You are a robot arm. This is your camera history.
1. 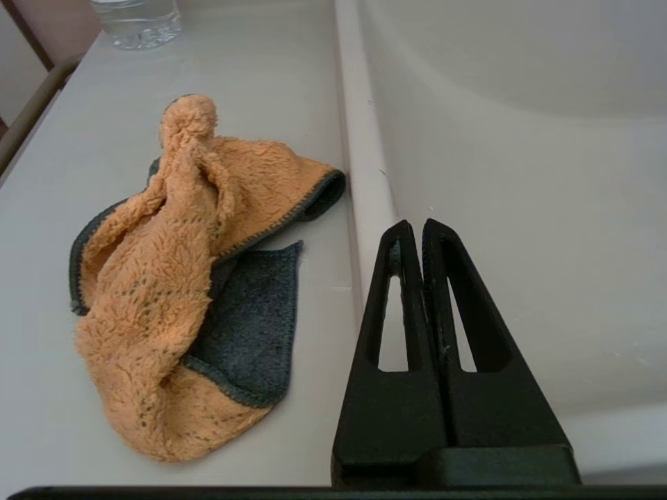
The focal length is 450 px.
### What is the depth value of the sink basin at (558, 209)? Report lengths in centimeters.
about 29.5 cm

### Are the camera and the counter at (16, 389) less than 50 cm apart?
yes

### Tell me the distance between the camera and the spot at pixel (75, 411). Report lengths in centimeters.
about 20.3 cm

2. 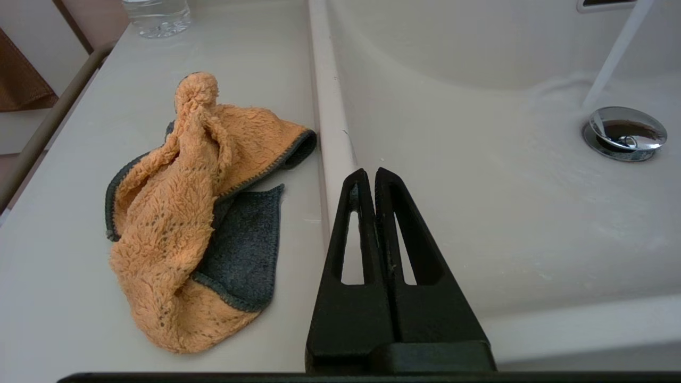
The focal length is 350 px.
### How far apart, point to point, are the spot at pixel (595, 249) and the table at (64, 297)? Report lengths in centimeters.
about 35.2 cm

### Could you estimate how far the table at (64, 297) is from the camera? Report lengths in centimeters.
about 20.0 cm

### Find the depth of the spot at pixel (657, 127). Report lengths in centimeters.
about 31.4 cm

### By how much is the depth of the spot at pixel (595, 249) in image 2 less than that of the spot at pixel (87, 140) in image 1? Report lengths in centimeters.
8.5 cm

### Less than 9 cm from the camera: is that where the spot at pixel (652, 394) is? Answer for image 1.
no

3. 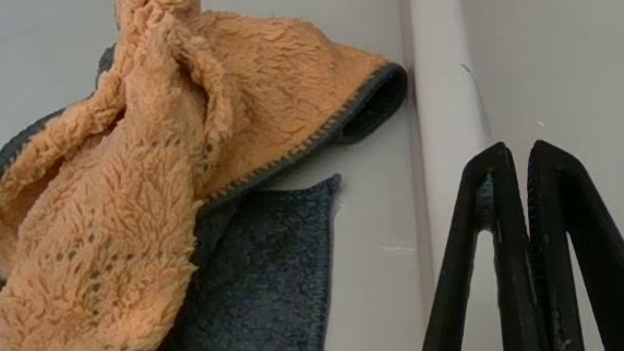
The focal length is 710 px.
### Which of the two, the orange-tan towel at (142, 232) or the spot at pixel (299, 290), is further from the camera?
the spot at pixel (299, 290)

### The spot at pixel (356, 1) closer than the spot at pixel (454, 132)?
no

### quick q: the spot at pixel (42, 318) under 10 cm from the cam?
no

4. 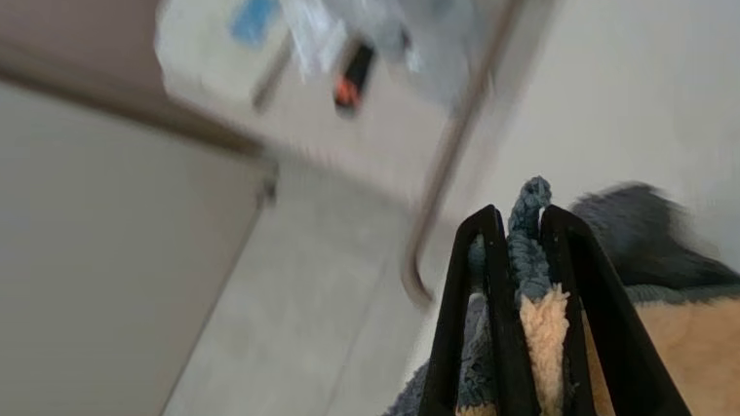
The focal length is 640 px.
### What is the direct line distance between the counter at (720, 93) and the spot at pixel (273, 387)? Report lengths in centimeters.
about 132.9 cm

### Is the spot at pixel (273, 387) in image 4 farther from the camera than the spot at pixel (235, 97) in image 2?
yes

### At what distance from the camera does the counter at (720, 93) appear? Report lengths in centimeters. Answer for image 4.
about 29.3 cm

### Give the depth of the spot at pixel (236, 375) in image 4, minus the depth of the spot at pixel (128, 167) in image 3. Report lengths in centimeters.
136.3 cm

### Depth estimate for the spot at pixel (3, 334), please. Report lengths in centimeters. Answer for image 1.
about 23.4 cm

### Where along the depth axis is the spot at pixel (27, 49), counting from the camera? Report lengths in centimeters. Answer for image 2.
about 45.8 cm

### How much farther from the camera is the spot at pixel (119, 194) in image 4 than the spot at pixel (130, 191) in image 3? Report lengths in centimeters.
113.3 cm

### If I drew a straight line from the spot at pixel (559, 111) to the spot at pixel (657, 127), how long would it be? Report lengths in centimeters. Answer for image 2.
about 7.9 cm

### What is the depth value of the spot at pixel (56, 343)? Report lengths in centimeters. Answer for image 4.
about 136.4 cm

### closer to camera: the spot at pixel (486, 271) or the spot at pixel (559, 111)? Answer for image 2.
the spot at pixel (486, 271)

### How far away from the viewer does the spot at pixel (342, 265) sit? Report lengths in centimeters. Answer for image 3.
about 22.7 cm

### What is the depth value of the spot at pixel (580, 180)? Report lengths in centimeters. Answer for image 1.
about 31.2 cm

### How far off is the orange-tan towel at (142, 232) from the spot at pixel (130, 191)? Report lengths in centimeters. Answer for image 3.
about 1.1 cm

